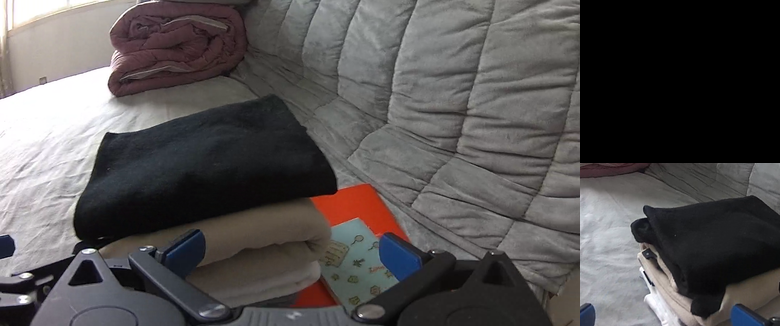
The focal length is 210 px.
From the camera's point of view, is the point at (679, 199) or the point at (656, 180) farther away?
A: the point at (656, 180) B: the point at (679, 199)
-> A: the point at (656, 180)
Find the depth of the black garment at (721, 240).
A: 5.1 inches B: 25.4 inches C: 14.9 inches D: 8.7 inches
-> D: 8.7 inches
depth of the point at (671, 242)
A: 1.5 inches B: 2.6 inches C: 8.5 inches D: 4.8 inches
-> C: 8.5 inches
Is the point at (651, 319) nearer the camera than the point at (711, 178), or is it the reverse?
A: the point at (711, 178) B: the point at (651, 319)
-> B: the point at (651, 319)
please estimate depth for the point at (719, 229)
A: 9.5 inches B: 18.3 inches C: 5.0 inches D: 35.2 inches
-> A: 9.5 inches
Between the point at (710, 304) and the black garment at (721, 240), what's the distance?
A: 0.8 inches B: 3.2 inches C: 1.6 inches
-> B: 3.2 inches
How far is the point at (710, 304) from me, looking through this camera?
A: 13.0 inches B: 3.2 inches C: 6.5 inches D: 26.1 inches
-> C: 6.5 inches
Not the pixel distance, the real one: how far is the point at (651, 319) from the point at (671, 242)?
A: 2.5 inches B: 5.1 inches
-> B: 5.1 inches
